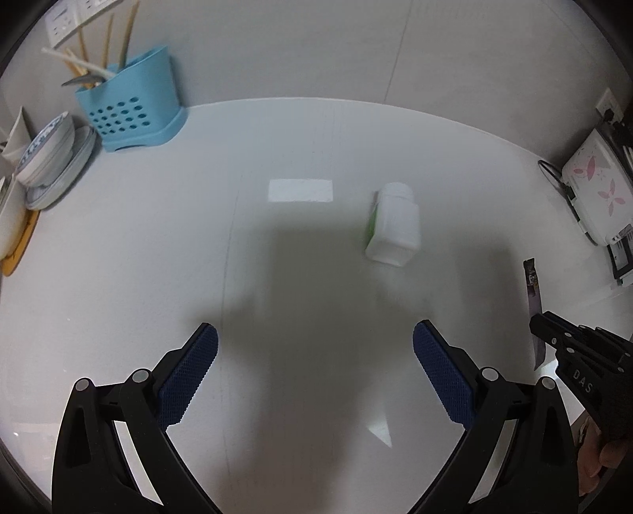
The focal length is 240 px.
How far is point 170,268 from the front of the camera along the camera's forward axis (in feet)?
0.634

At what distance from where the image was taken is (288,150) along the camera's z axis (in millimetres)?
258

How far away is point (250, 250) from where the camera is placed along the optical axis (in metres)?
0.206

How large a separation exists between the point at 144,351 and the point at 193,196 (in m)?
0.160

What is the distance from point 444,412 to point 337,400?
99 millimetres

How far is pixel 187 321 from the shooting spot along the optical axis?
0.579 feet

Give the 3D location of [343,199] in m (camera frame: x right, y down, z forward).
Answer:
(0.029, -0.059, 0.234)

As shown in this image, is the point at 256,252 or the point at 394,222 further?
the point at 256,252

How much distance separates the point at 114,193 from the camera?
22.5cm

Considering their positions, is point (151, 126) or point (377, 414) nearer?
point (377, 414)

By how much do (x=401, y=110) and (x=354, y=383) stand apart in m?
0.384

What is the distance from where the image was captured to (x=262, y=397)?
6.23 inches

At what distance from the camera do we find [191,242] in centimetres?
20.5

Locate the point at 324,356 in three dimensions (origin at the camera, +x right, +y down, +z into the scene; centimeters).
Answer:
(0.8, 7.3, 17.4)

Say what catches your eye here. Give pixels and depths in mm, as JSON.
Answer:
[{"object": "table", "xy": [158, 257], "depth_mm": 197}]

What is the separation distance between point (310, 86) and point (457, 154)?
238 millimetres

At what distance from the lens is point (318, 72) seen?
270 millimetres

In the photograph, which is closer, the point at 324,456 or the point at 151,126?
the point at 324,456
